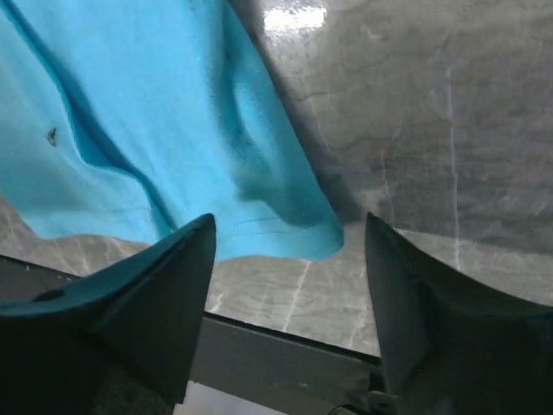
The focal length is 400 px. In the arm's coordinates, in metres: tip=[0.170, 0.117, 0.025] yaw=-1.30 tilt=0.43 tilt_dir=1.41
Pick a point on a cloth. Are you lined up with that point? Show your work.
Cloth: at (129, 117)
Spot straight below the gripper: (291, 218)
Offset right in the image ≈ -0.078 m
Offset up in the image ≈ 0.022 m
Image right, in the arm's axes = (cos(yaw), sin(yaw)) = (cos(-1.30), sin(-1.30)) = (0.267, -0.964)
Image up, in the arm's axes = (-sin(yaw), cos(yaw)) = (0.964, 0.267)
Move = offset right * image right + offset up * image up = -0.078 * (0.267, -0.964) + 0.022 * (0.964, 0.267) = (0.000, 0.081) m
New position = tip + move = (0.170, 0.117) + (0.000, 0.081) = (0.170, 0.198) m
Distance to move = sqrt(0.000^2 + 0.081^2) = 0.081 m
Lined up (within 0.02 m)? 0.081 >= 0.02, so no
